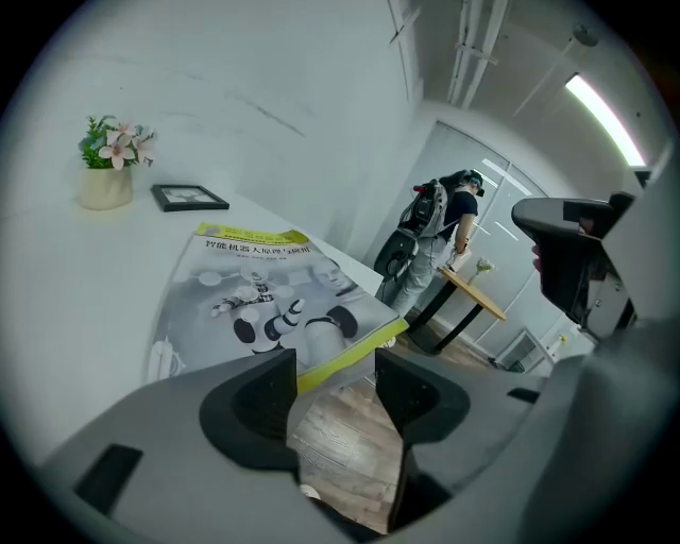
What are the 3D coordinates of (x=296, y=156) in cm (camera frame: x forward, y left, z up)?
(64.6, 19.2, 54.1)

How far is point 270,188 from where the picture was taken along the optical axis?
25.11 inches

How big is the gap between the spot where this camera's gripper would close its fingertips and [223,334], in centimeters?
10.1

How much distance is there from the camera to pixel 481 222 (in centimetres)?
162.3

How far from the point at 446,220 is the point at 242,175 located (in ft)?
4.112

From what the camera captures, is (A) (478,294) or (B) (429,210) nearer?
(B) (429,210)

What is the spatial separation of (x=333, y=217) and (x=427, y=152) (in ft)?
5.191

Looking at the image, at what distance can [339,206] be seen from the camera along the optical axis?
4.309ft

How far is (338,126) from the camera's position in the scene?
0.714 meters

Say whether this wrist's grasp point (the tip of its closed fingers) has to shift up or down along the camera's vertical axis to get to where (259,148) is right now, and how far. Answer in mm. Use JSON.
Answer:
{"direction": "up", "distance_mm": 514}

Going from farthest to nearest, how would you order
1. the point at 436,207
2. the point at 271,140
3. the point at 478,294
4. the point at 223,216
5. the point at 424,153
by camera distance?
the point at 424,153 > the point at 478,294 > the point at 436,207 > the point at 271,140 > the point at 223,216

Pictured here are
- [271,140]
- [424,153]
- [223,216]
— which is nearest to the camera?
[223,216]

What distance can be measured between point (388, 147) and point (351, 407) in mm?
2236

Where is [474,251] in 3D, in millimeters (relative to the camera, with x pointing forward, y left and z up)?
(1776, -1837, 280)

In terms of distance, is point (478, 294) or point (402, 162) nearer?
point (478, 294)

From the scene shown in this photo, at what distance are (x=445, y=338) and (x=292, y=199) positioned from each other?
195.1 centimetres

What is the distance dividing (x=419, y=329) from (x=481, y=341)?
1388 millimetres

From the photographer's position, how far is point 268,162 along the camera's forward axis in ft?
1.783

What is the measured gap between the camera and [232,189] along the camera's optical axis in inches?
19.22

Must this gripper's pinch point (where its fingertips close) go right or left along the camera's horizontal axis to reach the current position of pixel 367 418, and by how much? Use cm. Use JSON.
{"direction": "right", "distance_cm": 16.6}

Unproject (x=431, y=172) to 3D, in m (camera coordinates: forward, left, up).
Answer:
(1.660, -1.178, 1.251)

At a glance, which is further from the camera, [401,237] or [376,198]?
[376,198]

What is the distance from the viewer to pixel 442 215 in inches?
38.62

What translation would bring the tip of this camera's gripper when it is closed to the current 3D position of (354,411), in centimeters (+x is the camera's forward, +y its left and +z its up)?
(66.2, -8.8, -77.7)

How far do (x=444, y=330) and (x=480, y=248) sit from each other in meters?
1.253

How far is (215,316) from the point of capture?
0.118 meters

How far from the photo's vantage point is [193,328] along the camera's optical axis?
0.099 metres
